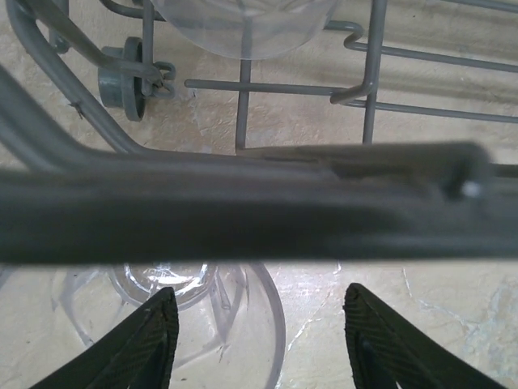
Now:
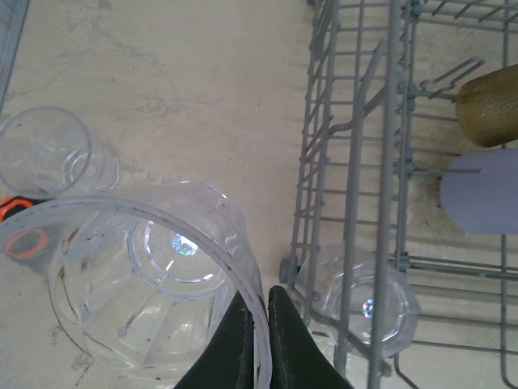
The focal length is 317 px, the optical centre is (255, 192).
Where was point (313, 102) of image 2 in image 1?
out of view
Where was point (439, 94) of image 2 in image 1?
out of view
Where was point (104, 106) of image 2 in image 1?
out of view
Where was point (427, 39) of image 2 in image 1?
out of view
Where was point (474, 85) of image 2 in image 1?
out of view
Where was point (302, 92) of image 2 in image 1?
out of view
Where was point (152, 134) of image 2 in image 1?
out of view
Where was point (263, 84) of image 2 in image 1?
out of view
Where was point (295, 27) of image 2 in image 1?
out of view
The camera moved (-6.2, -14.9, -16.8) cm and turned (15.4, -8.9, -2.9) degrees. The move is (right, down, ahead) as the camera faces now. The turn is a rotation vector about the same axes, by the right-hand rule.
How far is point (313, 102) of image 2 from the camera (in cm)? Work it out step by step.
In image 1: out of view, so can't triangulate
Depth ~ 38.2 cm
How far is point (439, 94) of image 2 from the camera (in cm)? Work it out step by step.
In image 1: out of view, so can't triangulate
Depth ~ 36.3 cm
